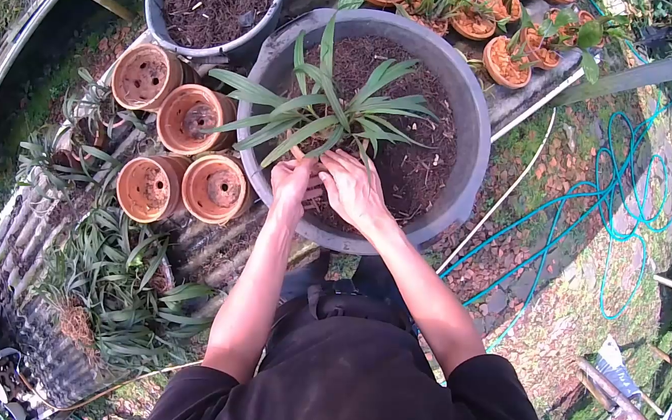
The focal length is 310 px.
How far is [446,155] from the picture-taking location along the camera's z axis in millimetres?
685

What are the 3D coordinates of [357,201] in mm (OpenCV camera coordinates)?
(34, -13, 484)

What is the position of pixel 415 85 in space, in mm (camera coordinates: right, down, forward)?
(188, -285, 659)

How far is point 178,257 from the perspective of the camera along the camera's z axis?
0.861m

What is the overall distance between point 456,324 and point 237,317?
315mm

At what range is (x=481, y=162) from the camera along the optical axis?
0.615 meters

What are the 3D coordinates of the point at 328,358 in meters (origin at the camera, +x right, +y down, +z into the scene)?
(-0.005, 0.165, 0.319)

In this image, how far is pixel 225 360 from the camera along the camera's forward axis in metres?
0.378

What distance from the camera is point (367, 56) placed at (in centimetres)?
65.3

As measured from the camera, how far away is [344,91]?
65.2cm

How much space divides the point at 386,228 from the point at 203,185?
17.51 inches

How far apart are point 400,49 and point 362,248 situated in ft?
1.537

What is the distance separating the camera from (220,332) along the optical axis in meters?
0.399

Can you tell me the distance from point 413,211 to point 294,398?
1.641 feet

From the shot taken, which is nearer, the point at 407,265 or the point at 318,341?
the point at 318,341

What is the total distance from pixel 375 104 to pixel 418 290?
297mm

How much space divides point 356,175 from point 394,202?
0.233m

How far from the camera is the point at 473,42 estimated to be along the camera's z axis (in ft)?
2.552

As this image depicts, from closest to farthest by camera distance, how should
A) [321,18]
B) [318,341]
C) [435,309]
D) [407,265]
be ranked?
1. [318,341]
2. [435,309]
3. [407,265]
4. [321,18]

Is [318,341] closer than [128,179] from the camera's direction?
Yes

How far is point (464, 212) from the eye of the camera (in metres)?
0.620

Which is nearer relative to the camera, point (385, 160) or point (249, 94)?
point (249, 94)

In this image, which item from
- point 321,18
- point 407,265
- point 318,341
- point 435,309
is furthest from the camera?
point 321,18
